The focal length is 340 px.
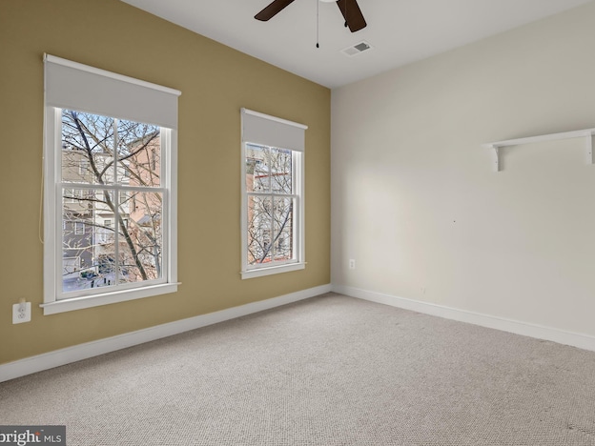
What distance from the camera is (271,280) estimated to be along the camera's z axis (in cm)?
396

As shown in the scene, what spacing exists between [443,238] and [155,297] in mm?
2903

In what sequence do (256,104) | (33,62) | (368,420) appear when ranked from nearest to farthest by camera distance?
1. (368,420)
2. (33,62)
3. (256,104)

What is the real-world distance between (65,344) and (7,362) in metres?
0.33

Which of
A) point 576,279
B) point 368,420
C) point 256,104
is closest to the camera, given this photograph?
point 368,420

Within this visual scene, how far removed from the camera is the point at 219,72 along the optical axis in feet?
11.2

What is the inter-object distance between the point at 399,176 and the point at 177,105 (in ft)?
8.21

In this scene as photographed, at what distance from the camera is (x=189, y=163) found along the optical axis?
317 centimetres

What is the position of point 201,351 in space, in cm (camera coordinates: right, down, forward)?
(-76, 102, 273)

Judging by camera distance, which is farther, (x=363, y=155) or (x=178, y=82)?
(x=363, y=155)

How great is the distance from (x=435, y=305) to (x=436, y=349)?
976mm

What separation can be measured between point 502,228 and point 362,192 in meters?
1.64

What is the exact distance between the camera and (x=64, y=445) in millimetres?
1630

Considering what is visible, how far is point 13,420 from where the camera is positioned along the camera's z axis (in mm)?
1813

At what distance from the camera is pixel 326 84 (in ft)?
14.8

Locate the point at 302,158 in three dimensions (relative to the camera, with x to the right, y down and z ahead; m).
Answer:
(0.06, -0.81, 4.29)

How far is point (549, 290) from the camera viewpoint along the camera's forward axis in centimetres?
297

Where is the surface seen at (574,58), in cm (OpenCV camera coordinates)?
(228, -136, 282)

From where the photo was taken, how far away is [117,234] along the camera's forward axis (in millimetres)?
2787

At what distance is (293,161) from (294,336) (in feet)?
7.15

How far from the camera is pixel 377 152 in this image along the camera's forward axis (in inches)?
165

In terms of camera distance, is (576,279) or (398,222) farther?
(398,222)

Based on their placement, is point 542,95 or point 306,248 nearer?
point 542,95
